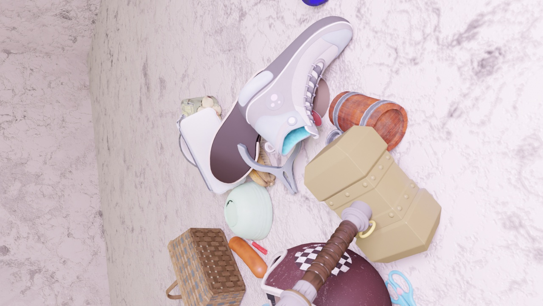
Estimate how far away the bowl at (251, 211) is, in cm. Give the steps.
Edge pixels: (250, 181), (250, 240)
Physical size ≈ 14.4 cm
Size in the image = 240 - 181 = 59 px
Focal length ≈ 390 px
Distance from the camera = focal length · physical size / size in the image = 390 · 14.4 / 59 = 95.2 cm
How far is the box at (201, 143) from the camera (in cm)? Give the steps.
Edge pixels: (191, 114), (224, 192)
Physical size ≈ 21.2 cm
Size in the image = √((224 - 191)² + (192 - 114)²) = 85 px
Distance from the camera = focal length · physical size / size in the image = 390 · 21.2 / 85 = 97.3 cm
